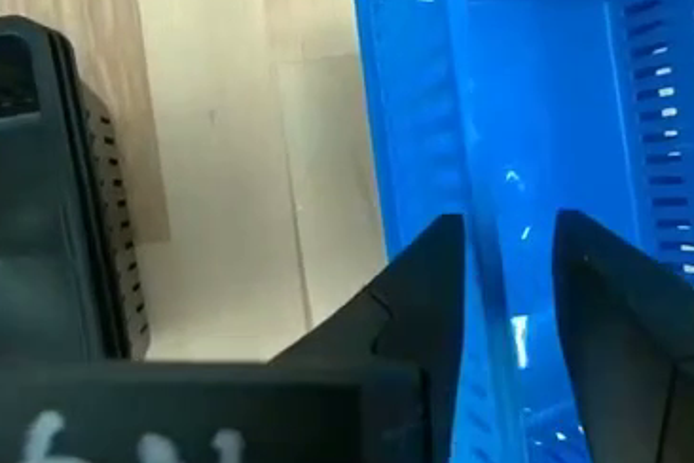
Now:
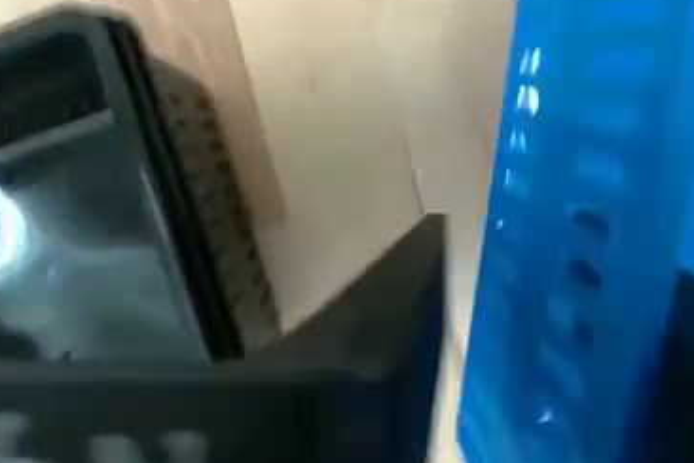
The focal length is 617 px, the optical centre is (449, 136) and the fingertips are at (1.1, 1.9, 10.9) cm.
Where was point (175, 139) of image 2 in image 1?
[90, 149]
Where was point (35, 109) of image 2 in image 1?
out of view
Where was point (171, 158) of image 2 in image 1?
[87, 166]
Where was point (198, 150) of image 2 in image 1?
[102, 162]
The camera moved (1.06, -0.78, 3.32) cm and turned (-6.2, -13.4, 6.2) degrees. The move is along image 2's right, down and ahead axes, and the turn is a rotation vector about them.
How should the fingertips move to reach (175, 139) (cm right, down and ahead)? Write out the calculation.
Same point in image 1: (90, 149)
Lens distortion: small
Corrected for the turn = (90, 149) rotated by (6.2, 13.4, -6.2) degrees = (262, 112)
Disparity in x = 262 − 175 = 87 px
Pixels from centre = 262 − 449 = -187 px
Depth = (focal length × move right − pixels from centre × move ahead) / disparity = (617 × 1.06 − (-187) × 3.32) / 87 = (654.02 − (-620.84)) / 87 = 1274.86 / 87 = 14.7 cm
Right of the camera = (x − centre x) × depth / focal length = (175 − 449) × 14.7 / 617 = -6.5 cm
Down from the camera = (y − centre y) × depth / focal length = (139 − 136) × 14.7 / 617 = 0.1 cm
From the fingertips = (right, down, depth) − fingertips = (-6.5, 0.1, 14.7) − (1.1, 1.9, 10.9) = (-7.6, -1.8, 3.8) cm
If I closed now, would that point be between the fingertips? no
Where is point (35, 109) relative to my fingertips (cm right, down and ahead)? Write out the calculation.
Same point in image 1: out of view, so can't triangulate
Depth ≈ 17.6 cm
Right of the camera ≈ -12.0 cm
Down from the camera ≈ -0.8 cm
From the fingertips = (right, down, depth) − fingertips = (-12.0, -0.8, 17.6) − (1.1, 1.9, 10.9) = (-13.1, -2.7, 6.7) cm
If I closed now, would that point be between the fingertips? no
